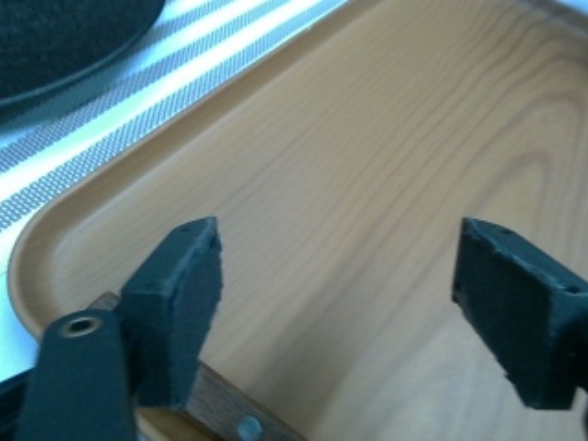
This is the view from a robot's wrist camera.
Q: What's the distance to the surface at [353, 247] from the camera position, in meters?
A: Maybe 0.161 m.
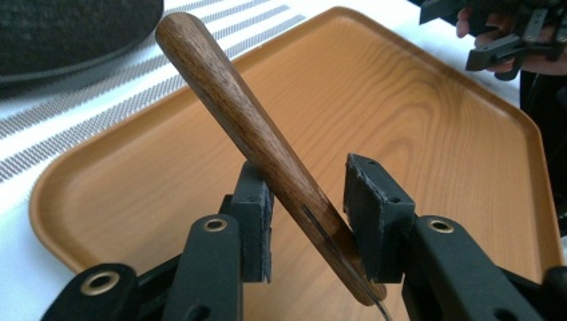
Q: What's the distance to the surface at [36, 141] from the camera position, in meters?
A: Maybe 0.146 m.
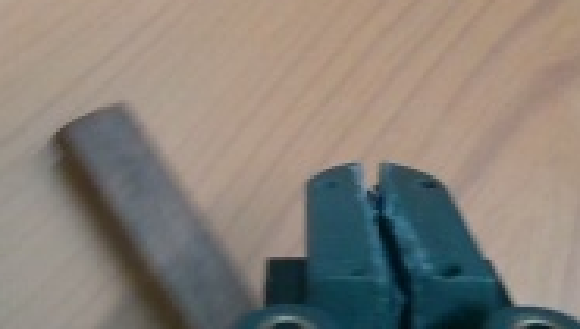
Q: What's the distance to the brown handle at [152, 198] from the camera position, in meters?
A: Maybe 0.135 m.
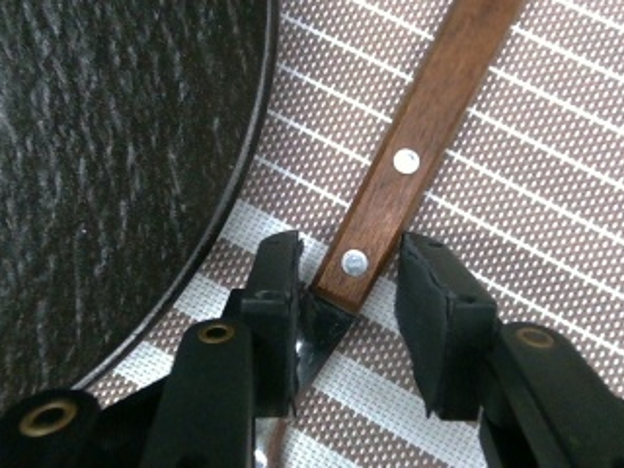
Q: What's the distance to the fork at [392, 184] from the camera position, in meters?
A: Maybe 0.090 m.
